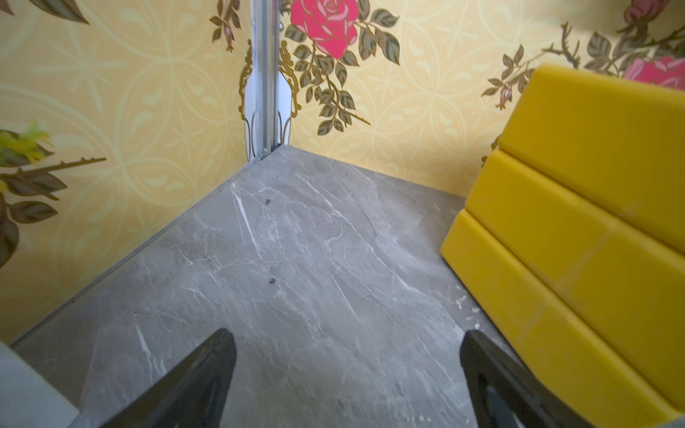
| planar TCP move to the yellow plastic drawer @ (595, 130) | 7.4 in to the right; 2.2 in up |
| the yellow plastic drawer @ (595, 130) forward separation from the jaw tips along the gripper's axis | 4.7 in |
